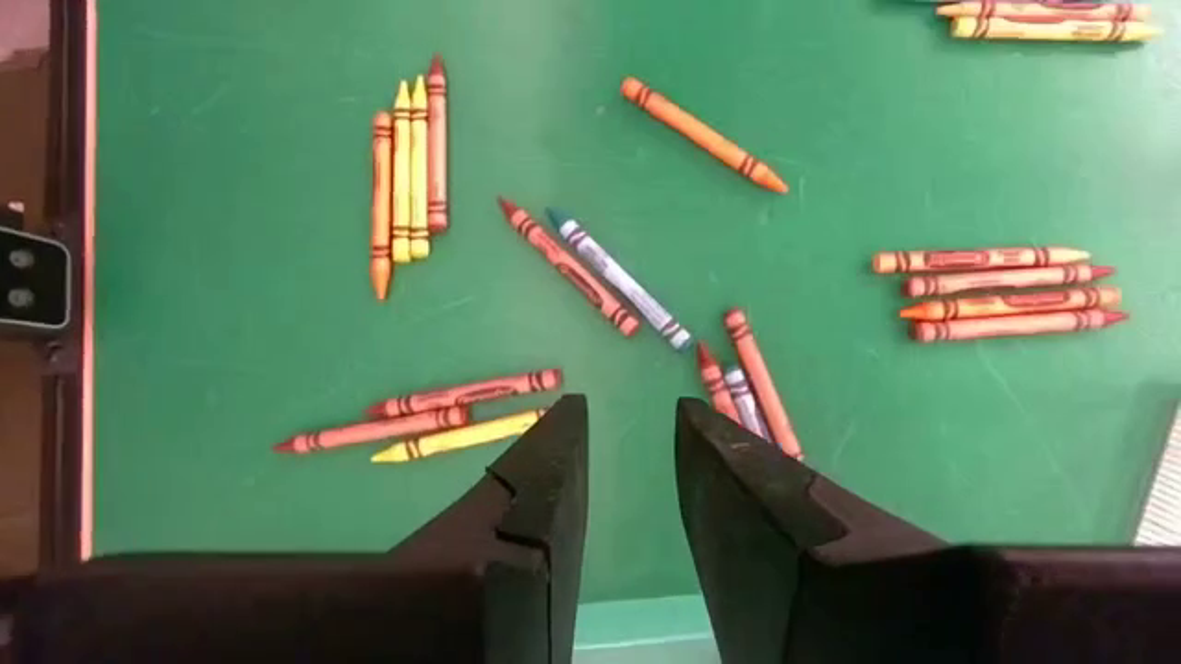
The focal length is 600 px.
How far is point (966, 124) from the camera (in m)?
0.281
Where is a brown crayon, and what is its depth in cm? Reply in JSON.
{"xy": [445, 417], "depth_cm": 27.0}
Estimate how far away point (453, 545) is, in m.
0.058
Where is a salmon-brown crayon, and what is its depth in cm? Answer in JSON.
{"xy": [567, 266], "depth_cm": 27.7}
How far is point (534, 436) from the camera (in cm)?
8.6
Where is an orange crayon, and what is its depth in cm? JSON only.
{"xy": [641, 94], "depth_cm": 28.7}
